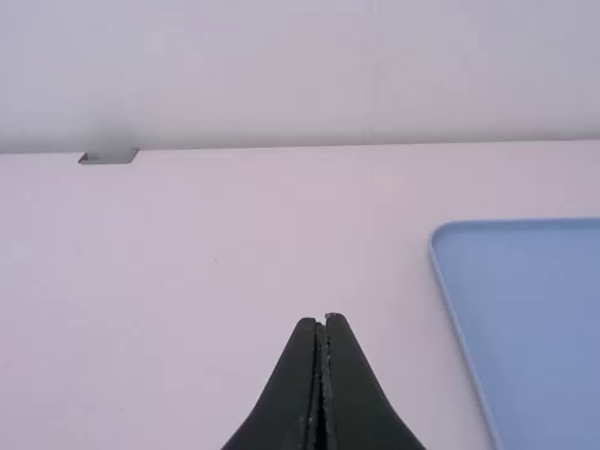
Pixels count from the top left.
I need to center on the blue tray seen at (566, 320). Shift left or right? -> Hmm, right.
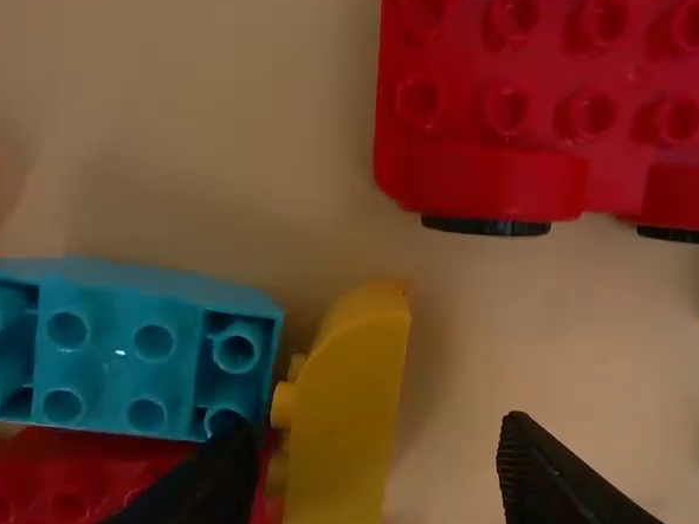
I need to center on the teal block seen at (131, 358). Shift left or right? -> Hmm, left.
